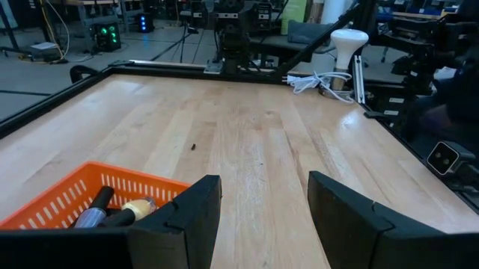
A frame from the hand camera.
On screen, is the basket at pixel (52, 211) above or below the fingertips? below
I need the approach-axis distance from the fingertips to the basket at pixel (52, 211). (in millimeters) roughly 99 mm
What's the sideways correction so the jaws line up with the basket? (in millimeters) left by 196 mm
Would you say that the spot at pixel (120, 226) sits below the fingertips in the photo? yes
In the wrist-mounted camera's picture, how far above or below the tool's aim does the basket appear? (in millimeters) down by 94 mm
